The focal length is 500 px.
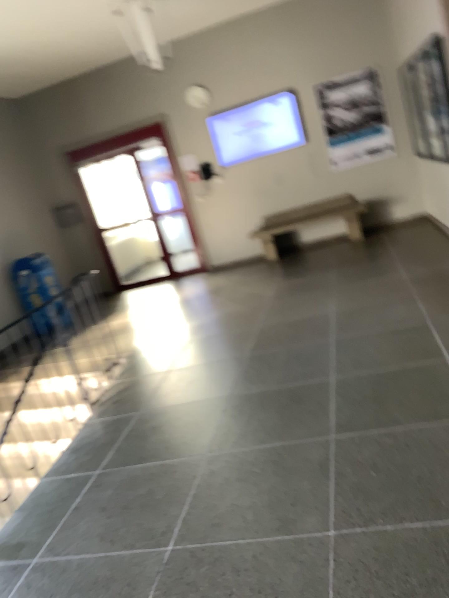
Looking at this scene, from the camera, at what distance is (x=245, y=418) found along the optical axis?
9.90ft

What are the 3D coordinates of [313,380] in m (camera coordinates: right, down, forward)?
(0.56, 0.53, 3.22)

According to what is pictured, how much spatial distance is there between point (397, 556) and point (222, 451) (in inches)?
45.7

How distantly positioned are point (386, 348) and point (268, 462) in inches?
51.8

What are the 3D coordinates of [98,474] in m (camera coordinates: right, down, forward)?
(-0.73, 1.02, 2.89)

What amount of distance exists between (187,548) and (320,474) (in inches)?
26.3

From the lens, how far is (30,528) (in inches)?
102

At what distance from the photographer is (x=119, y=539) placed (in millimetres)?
2283

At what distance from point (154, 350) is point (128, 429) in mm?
1463

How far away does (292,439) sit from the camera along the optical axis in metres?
2.64

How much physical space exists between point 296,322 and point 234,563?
8.59 feet

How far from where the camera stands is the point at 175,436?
3061 millimetres

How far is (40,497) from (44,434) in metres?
1.89

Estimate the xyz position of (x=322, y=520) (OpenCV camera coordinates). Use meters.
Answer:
(0.39, 0.89, 2.01)

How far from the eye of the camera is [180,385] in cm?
382

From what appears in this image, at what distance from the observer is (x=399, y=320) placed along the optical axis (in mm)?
3762

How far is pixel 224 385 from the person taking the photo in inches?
141

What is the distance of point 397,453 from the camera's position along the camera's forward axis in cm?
228
